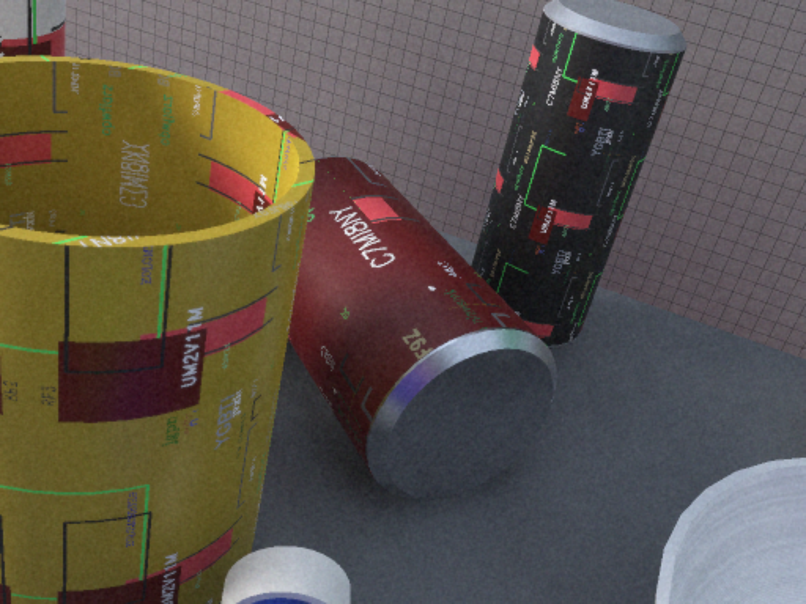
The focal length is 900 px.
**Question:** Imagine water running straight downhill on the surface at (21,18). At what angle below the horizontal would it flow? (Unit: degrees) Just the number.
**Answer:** 90

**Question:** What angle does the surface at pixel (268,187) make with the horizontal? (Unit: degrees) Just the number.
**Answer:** 90

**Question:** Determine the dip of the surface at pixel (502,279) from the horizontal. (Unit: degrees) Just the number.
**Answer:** 90

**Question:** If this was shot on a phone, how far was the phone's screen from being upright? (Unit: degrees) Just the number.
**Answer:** 31

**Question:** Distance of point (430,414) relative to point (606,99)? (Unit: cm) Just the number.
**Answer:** 13.3

